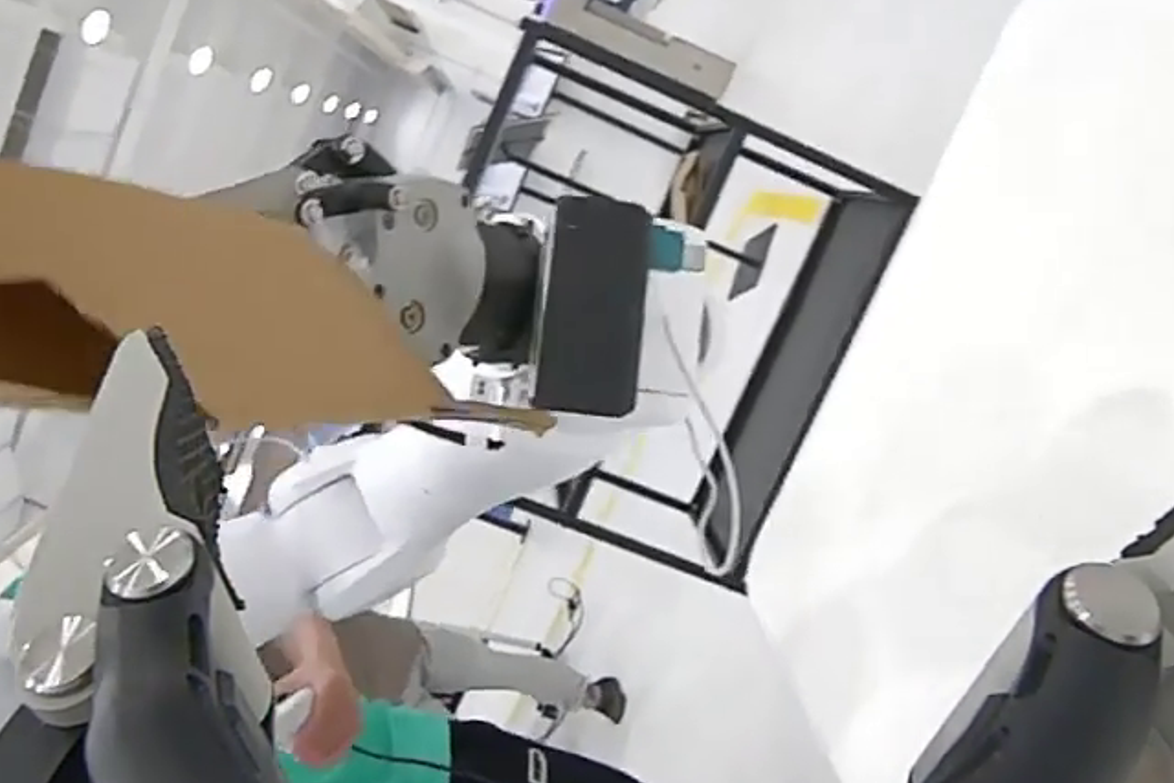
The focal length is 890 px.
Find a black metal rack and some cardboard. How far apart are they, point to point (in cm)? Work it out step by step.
Black metal rack: pixel (861, 222), depth ~ 169.5 cm
Cardboard: pixel (13, 270), depth ~ 22.6 cm
Difference across the image ~ 69.4 cm
Depth difference = 169.5 - 22.6 = 146.9 cm
Straight-line distance = sqrt(difference across the image**2 + depth difference**2) = sqrt(69.4**2 + 146.9**2) = 162.5 cm
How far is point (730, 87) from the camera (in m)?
4.538
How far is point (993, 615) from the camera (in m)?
0.493
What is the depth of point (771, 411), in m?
1.759
